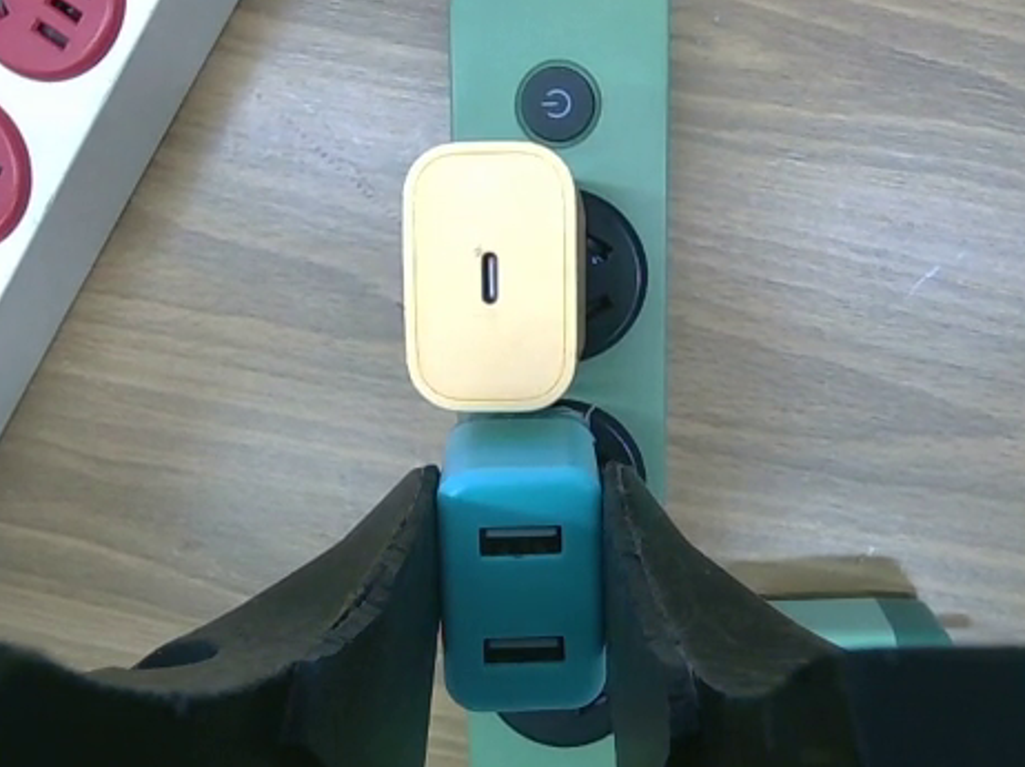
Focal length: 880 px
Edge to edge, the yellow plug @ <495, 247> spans 28 millimetres.
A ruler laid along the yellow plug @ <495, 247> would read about 42 millimetres.
